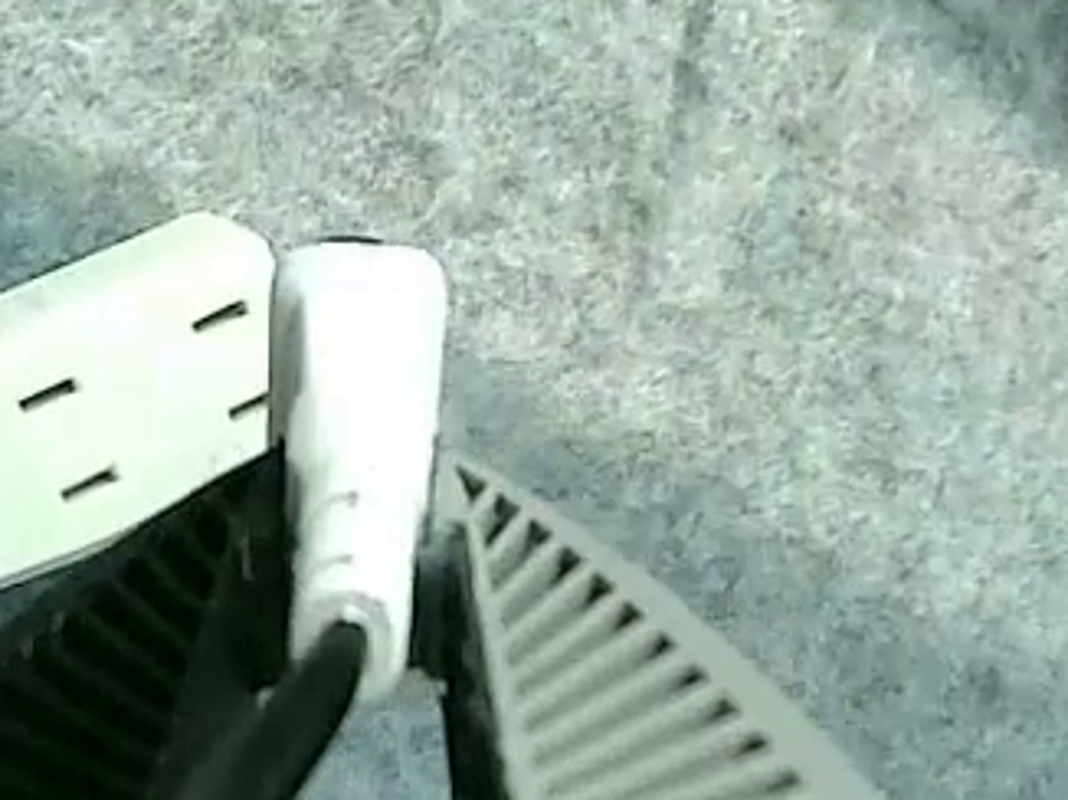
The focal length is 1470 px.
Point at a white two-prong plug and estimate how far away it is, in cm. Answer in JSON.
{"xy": [358, 398], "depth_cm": 12.1}
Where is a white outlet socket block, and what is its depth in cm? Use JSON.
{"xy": [80, 398], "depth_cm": 17.3}
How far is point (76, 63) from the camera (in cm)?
18.4
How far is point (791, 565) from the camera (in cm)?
25.4
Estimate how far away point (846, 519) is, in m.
0.259
